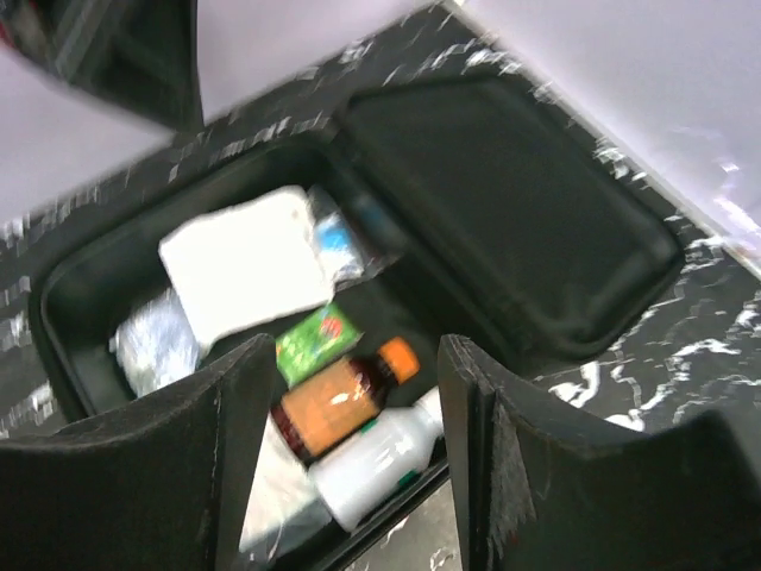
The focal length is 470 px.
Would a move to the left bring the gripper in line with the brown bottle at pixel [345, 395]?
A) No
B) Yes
B
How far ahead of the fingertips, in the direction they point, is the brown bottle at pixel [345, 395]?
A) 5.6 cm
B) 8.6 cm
A
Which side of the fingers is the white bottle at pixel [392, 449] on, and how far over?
right: 1.6 cm
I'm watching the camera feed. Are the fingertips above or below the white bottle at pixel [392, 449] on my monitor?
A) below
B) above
B
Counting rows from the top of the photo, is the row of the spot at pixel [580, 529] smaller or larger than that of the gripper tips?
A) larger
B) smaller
A
